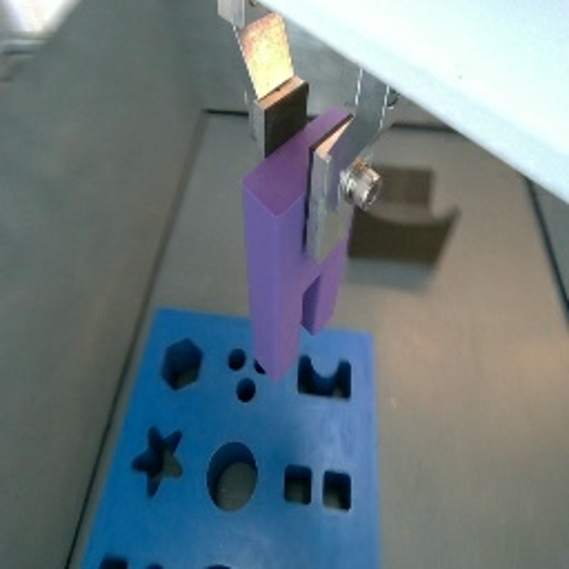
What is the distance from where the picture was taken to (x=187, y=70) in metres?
0.600

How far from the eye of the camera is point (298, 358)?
0.344 meters

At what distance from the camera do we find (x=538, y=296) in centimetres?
42.9

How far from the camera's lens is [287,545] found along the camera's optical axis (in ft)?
0.888

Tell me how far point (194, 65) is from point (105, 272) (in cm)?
34.9

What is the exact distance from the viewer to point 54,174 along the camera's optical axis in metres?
0.381

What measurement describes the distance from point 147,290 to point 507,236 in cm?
48.6

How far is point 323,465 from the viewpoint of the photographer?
0.297 meters

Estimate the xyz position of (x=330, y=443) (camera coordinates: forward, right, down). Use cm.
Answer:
(30.5, 4.6, 10.3)

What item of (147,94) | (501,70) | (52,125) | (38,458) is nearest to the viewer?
(501,70)

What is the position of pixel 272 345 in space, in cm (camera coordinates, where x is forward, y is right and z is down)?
(18.3, -0.3, 2.3)

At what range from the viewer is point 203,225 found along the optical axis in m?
0.495

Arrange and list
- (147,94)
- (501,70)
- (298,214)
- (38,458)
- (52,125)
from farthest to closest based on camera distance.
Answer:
1. (147,94)
2. (52,125)
3. (38,458)
4. (298,214)
5. (501,70)

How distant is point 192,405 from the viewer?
0.323 metres

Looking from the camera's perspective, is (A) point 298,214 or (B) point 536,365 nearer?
(A) point 298,214

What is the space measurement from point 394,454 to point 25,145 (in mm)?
453

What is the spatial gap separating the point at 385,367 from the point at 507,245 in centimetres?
23.4

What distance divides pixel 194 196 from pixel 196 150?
0.278 ft

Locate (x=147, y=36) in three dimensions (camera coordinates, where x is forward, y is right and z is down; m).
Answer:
(0.541, -0.204, -0.295)

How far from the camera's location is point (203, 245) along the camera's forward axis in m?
0.477

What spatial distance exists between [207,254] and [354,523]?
0.998 feet

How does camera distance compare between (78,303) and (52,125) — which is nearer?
(78,303)

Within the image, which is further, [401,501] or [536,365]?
[536,365]
